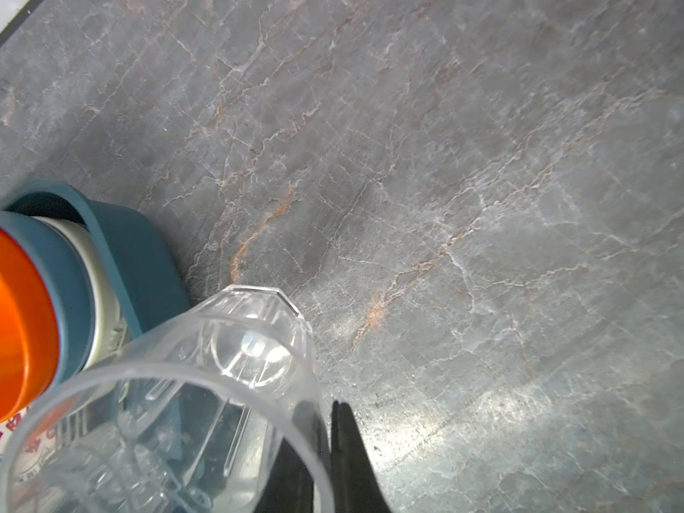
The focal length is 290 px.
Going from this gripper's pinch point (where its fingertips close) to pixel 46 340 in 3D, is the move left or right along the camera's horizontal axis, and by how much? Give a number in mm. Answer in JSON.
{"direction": "left", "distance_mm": 148}

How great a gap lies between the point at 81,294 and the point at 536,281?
0.274 m

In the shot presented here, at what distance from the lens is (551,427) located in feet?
0.621

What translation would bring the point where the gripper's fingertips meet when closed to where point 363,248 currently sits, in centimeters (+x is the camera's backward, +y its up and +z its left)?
(-10.9, 5.5, -2.3)

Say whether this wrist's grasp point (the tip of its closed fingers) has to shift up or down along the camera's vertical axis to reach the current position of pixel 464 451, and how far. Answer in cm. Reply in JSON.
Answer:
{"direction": "down", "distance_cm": 7.2}

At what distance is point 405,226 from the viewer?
0.198 meters

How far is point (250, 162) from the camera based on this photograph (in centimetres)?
21.5

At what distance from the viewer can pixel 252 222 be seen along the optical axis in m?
0.217

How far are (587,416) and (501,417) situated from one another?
46 mm

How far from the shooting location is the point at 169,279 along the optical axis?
20.3cm

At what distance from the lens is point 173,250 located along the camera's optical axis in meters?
0.231

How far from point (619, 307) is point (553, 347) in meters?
0.040

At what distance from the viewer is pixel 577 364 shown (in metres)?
0.185

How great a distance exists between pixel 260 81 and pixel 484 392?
0.257 meters

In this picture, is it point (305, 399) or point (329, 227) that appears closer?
point (305, 399)

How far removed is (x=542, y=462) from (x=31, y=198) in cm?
35.8

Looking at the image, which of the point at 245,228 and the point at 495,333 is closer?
the point at 495,333

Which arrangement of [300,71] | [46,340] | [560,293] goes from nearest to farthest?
1. [46,340]
2. [560,293]
3. [300,71]

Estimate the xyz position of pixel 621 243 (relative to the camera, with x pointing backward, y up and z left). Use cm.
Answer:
(-17.7, 0.7, -15.8)

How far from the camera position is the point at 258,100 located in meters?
0.211

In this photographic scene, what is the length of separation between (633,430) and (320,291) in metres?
0.199

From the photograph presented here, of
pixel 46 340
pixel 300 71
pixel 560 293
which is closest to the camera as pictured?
pixel 46 340

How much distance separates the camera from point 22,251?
140mm

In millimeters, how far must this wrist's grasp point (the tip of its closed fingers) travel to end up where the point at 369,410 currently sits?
130

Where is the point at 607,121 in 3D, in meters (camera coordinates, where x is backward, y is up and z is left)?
(-0.175, 0.072, -0.150)

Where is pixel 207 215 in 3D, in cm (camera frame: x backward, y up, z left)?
(-22.4, 3.1, 10.9)

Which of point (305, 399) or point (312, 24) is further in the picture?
point (312, 24)
